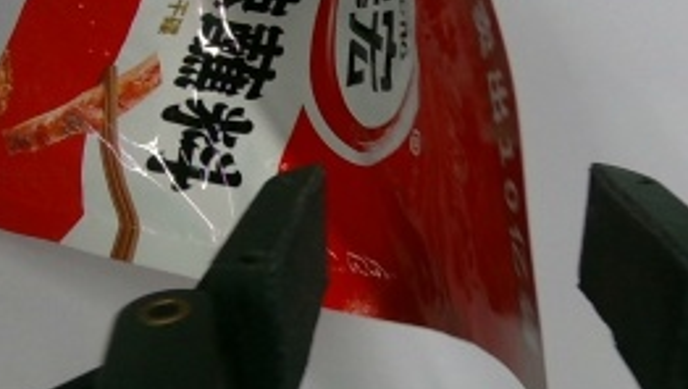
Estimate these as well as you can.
I'd like to know which is nearer the camera: pixel (552, 290) or pixel (216, 356). Answer in a sentence.
Comparing pixel (552, 290) with pixel (216, 356), the nearer to the camera is pixel (216, 356).
Camera-to-pixel (198, 298) range? Report lengths in cm. Answer in a sentence.
The camera sees pixel (198, 298) at a depth of 7 centimetres.
When you look at this photo, can you tell me which of the two, pixel (684, 374) or pixel (544, 240), is positioned farther away from the camera that took it? Answer in a sentence.
Comparing pixel (544, 240) and pixel (684, 374), the more distant object is pixel (544, 240).
What's the as-the-crow-flies distance from pixel (560, 264) to pixel (198, 298)? Report lengths in cm. Answer in a sentence.
Measured in 3D, the distance from pixel (560, 264) to pixel (198, 298) is 16 centimetres.
Compute the depth of pixel (560, 264) in camera coordinates. Report lengths in cm. Answer in a sentence.
Seen from the camera, pixel (560, 264) lies at a depth of 20 centimetres.
